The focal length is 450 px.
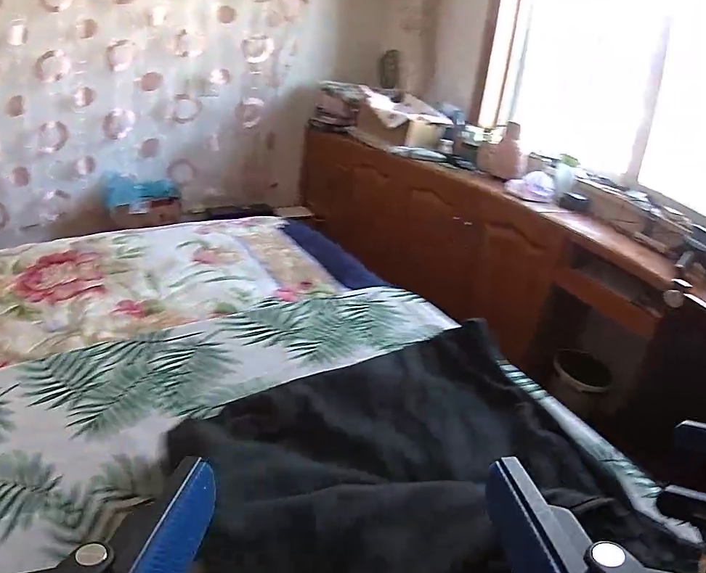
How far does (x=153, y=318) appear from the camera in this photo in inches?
34.65

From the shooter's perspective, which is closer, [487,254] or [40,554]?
[40,554]

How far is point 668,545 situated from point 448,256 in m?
1.364

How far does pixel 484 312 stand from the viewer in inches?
58.29

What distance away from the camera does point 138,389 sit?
328mm

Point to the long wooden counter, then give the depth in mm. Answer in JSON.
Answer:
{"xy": [505, 213], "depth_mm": 1357}

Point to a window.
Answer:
(664, 76)

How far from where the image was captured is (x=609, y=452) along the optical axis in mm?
339

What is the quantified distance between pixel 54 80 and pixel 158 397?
5.710 ft

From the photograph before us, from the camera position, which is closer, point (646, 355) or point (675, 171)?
point (646, 355)

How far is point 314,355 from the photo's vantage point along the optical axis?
404 millimetres

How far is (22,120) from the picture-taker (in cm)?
135.1

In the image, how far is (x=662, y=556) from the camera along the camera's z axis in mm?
232

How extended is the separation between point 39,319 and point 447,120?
1627 millimetres

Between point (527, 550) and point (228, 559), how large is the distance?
0.188 metres

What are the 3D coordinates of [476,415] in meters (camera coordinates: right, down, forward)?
(0.101, 0.103, 0.347)

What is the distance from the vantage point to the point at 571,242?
1.193 meters

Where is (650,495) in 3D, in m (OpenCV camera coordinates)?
(0.259, 0.168, 0.293)
